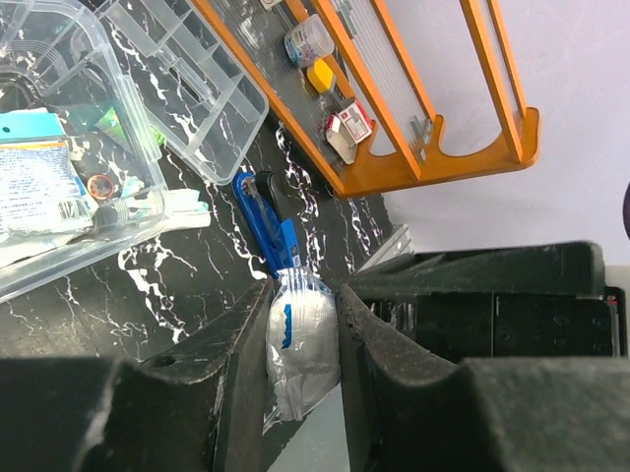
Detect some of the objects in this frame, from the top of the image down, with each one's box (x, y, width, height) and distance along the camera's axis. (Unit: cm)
1. clear plastic bin: [0, 0, 166, 301]; 28.5 cm
2. clear plastic bin: [96, 0, 173, 185]; 46.5 cm
3. orange wooden rack: [193, 0, 347, 198]; 56.7 cm
4. clear plastic jar: [284, 14, 51, 54]; 56.5 cm
5. yellow plastic object: [307, 59, 29, 35]; 61.5 cm
6. red white small box: [338, 97, 35, 47]; 67.1 cm
7. blue stapler: [232, 172, 69, 106]; 48.9 cm
8. orange ring: [87, 174, 27, 27]; 35.9 cm

